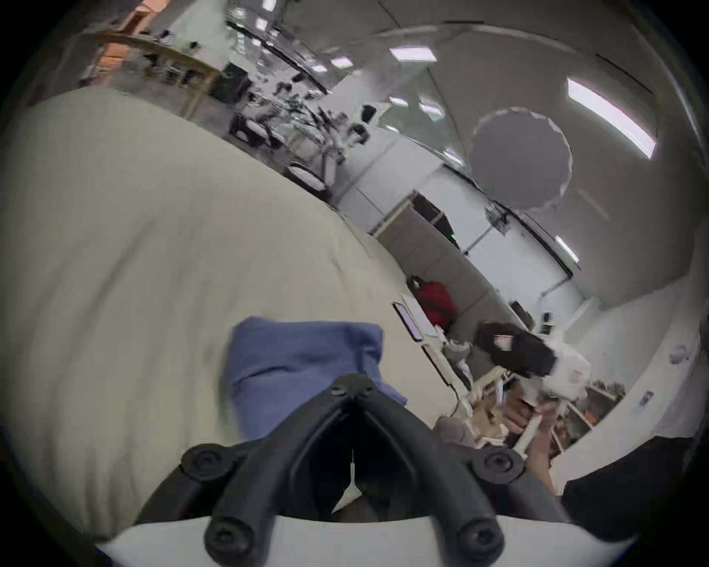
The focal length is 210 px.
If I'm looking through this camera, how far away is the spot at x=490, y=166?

120.8 centimetres.

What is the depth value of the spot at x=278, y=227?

48.9 centimetres.

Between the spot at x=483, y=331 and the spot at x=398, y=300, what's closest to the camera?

The spot at x=483, y=331.

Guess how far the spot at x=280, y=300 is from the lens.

31.6 centimetres.

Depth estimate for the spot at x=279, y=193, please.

68.7 centimetres.

